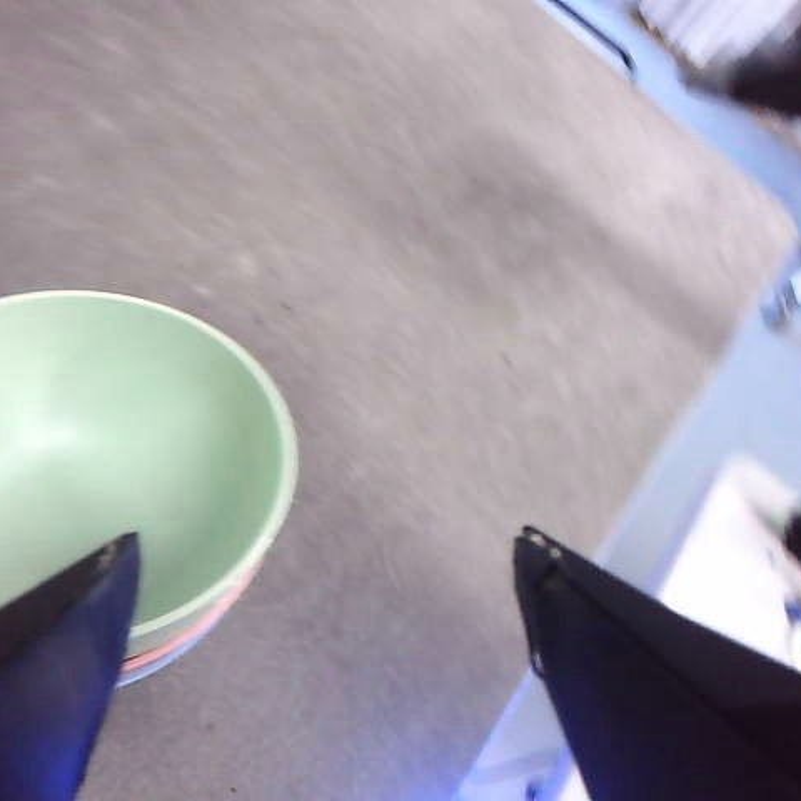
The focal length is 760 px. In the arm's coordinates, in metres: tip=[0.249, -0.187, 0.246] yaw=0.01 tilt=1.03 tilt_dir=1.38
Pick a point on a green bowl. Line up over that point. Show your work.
Green bowl: at (52, 441)
Where the gripper would land: (153, 792)
Error right in the image ≈ -0.068 m
Error up in the image ≈ 0.132 m
Image right, in the arm's axes = (cos(yaw), sin(yaw)) = (cos(0.01), sin(0.01)) = (1.000, 0.010)
Image up, in the arm's axes = (-sin(yaw), cos(yaw)) = (-0.010, 1.000)
Move = error right · image right + error up · image up = -0.068 · (1.000, 0.010) + 0.132 · (-0.010, 1.000) = (-0.069, 0.131) m
New position = tip + move = (0.249, -0.187) + (-0.069, 0.131) = (0.180, -0.056) m
Length of the move = √((-0.069)² + 0.131²) = 0.148 m
Lined up before the move (within 0.02 m)? 0.148 ≥ 0.02, so no
